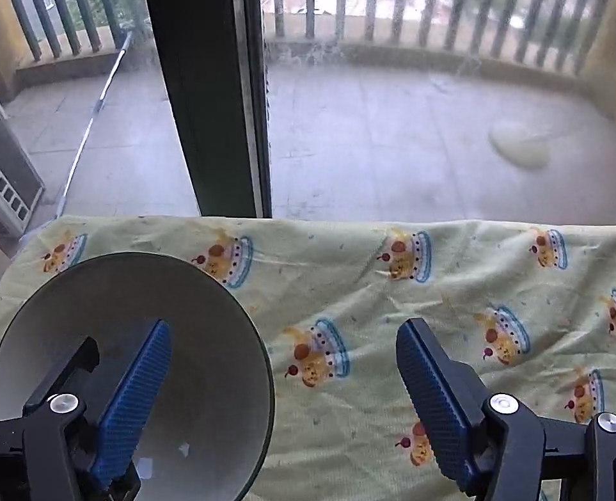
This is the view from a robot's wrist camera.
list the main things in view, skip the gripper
round grey dish, patterned cloth, glass door or window, railing, pole
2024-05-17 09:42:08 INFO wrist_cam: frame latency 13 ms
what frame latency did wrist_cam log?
13 ms
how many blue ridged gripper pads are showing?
two
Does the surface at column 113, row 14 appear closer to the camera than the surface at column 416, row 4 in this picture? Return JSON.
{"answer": false}
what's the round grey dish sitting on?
the printed cloth
